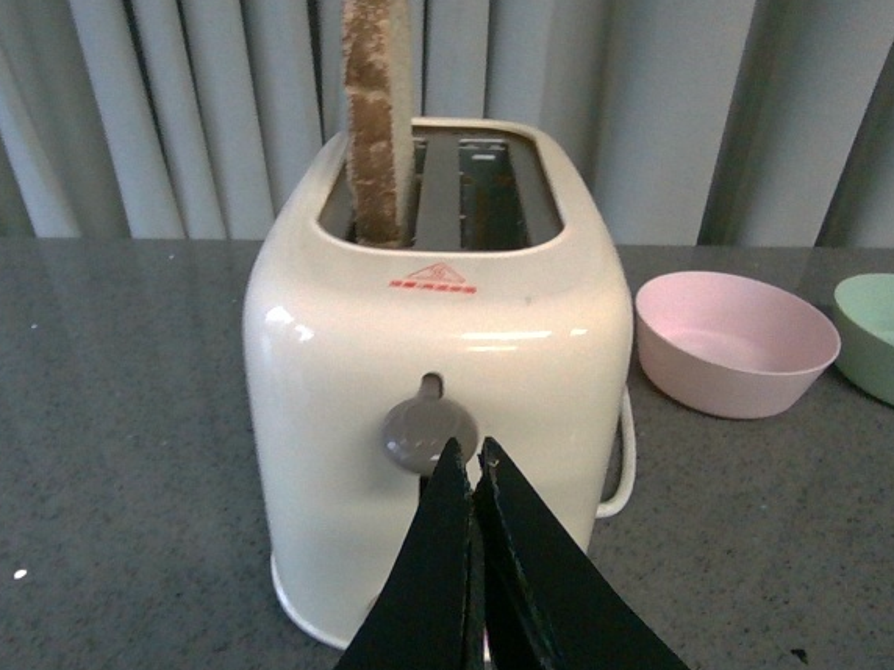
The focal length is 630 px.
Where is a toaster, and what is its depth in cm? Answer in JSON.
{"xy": [504, 305], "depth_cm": 17.1}
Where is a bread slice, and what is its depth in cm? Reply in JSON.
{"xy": [375, 5], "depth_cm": 21.6}
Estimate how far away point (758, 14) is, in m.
0.49
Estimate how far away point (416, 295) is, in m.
0.17
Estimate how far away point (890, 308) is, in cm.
43.7
